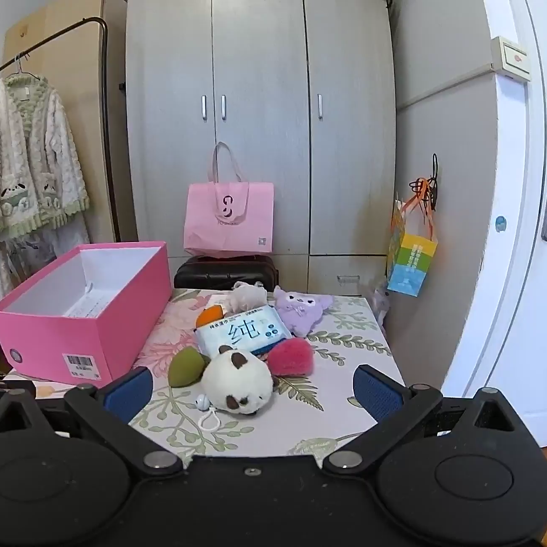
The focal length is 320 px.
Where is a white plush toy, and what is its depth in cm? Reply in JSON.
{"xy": [238, 384], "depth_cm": 31.3}
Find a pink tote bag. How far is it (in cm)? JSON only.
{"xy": [229, 217], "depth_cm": 106.7}
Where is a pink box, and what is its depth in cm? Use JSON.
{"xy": [79, 322], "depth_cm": 31.9}
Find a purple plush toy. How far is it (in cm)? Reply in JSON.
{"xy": [299, 312], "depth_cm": 47.9}
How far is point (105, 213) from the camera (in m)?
1.29
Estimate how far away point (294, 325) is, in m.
0.47
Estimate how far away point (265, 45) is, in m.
0.87
